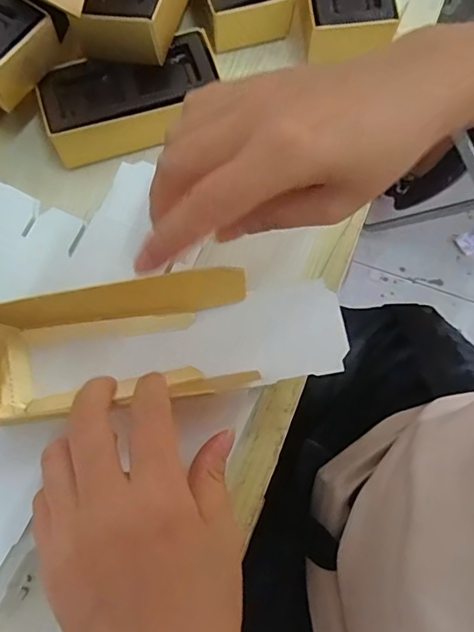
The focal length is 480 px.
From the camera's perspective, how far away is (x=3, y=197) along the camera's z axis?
0.907 feet

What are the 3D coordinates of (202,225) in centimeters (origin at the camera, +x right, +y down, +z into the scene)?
(-1.4, -3.3, 18.4)

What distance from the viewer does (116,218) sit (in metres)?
0.280

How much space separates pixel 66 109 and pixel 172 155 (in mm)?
158

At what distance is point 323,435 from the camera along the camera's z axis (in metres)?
0.432

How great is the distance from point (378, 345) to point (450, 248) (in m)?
0.753

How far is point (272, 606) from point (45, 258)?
328 millimetres

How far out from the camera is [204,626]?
158 mm

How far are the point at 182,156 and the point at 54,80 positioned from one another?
182mm

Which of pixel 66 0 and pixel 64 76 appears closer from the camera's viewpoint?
pixel 66 0

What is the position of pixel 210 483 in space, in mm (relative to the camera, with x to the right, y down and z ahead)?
(-12, 74, 204)

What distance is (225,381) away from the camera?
0.786ft

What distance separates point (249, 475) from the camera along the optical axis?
265 millimetres

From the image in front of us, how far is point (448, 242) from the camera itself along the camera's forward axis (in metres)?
1.130

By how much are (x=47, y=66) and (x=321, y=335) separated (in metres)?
0.250

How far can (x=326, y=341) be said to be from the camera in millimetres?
250

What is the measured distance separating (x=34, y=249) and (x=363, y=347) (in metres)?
0.329

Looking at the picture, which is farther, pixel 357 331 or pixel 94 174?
pixel 357 331

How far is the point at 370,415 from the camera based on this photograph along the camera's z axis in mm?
427

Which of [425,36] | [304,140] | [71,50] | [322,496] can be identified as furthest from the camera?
[322,496]

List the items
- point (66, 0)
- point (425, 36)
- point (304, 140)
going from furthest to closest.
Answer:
1. point (66, 0)
2. point (425, 36)
3. point (304, 140)

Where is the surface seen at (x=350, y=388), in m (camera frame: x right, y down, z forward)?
(0.106, 0.072, 0.456)

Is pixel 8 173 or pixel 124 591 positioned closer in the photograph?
pixel 124 591
